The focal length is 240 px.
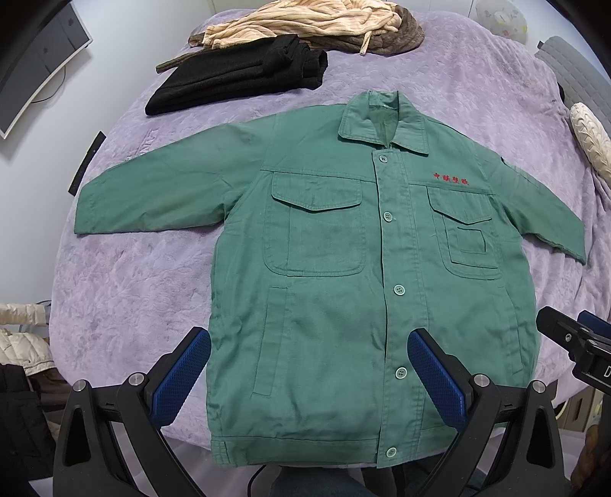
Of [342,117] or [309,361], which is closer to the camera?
[309,361]

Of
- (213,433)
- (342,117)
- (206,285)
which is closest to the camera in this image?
(213,433)

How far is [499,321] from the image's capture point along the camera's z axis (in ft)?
0.748

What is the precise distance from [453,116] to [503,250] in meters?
0.331

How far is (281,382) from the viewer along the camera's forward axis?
214 mm

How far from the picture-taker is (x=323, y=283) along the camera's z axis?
256 mm

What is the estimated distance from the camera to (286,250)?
0.886 feet

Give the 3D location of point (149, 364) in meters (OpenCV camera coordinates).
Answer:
(-0.196, 0.128, 0.226)

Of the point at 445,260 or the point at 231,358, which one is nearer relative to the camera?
the point at 231,358

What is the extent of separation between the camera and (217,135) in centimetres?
33.6

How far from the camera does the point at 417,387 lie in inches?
7.79

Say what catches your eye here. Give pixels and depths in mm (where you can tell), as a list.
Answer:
- purple bedspread (126,290): 262 mm
- folded black garment (237,80): 379 mm
- green jacket (343,267): 265 mm
- crumpled beige striped cloth (301,19)

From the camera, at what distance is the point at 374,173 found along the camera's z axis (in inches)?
12.64

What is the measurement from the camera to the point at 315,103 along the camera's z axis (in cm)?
38.7

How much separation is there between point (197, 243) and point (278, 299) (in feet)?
0.446

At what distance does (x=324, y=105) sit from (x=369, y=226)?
0.853 ft

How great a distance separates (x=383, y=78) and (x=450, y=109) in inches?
6.98

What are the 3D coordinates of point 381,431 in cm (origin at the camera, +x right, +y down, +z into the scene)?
(7.6, 17.3, 18.8)
